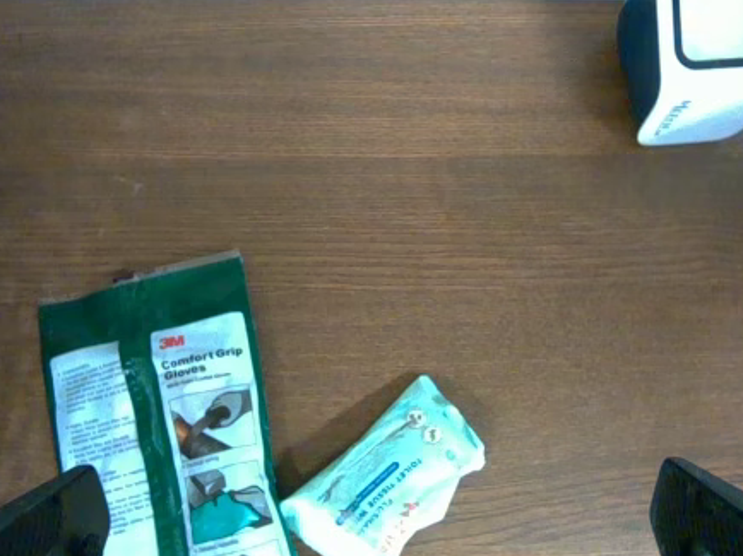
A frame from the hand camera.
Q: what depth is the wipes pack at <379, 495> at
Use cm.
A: roughly 31.9 centimetres
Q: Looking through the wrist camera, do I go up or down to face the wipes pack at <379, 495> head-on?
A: down
